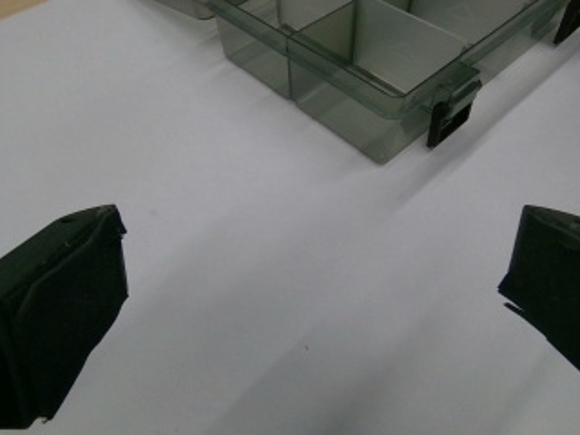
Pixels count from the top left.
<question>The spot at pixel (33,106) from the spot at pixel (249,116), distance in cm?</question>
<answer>about 12.8 cm</answer>
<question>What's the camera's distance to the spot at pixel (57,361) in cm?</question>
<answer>about 6.5 cm</answer>
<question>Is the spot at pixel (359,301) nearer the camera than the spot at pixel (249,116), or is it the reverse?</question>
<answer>the spot at pixel (359,301)</answer>
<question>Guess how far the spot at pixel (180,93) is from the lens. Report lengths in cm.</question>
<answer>about 22.5 cm</answer>
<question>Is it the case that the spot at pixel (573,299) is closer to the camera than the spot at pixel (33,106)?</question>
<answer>yep</answer>
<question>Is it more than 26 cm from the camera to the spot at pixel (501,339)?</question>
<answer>nope</answer>
